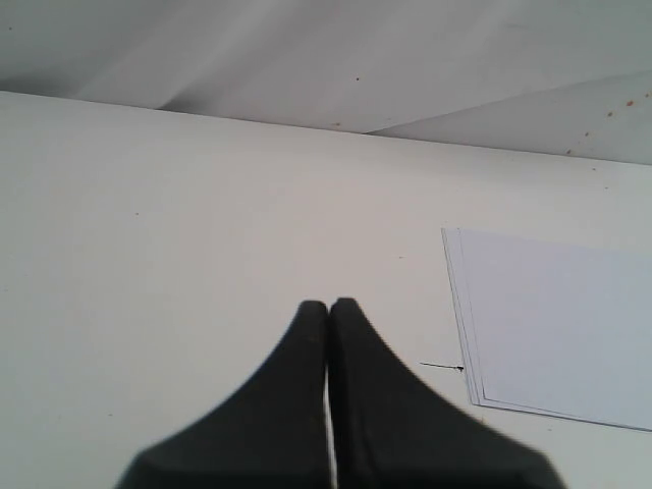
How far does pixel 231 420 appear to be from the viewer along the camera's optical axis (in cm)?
6.6

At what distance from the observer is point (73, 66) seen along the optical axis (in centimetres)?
41.4

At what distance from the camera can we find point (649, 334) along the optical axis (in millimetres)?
322

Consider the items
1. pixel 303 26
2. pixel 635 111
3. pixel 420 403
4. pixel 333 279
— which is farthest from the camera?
pixel 635 111

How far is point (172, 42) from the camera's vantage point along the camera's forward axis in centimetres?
38.9

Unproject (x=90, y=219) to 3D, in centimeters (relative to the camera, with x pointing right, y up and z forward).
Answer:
(-15.6, 0.2, 33.6)

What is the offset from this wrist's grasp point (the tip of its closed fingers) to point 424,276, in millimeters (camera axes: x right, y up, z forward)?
(65, -5, 216)

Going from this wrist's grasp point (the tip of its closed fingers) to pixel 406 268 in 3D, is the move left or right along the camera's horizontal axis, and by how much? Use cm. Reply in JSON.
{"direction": "right", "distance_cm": 5.4}

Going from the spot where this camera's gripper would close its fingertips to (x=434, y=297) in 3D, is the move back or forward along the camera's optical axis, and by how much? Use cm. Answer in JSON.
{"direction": "forward", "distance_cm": 20.2}

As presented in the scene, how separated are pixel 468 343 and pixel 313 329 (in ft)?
0.736

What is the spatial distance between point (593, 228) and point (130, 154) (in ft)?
1.225

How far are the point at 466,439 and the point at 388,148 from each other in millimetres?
411

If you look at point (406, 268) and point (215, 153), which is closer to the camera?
point (406, 268)

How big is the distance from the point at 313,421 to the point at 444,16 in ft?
1.252

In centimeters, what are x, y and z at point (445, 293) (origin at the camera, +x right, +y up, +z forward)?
(7.9, -4.7, 32.6)

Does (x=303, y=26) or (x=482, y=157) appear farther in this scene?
(x=482, y=157)

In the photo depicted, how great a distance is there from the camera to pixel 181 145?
420mm

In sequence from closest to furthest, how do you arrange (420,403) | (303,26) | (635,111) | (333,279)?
(420,403)
(333,279)
(303,26)
(635,111)

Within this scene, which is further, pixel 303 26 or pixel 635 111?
pixel 635 111

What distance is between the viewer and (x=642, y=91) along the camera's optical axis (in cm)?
44.5

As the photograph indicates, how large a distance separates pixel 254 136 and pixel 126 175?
115 millimetres

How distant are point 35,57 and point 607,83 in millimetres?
483

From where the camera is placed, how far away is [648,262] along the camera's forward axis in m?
0.379

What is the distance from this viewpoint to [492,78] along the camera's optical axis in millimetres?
439

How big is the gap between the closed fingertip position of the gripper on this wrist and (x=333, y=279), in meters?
0.202

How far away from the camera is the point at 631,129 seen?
18.89 inches

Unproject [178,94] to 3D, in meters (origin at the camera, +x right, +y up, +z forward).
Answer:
(-0.126, 0.110, 0.436)
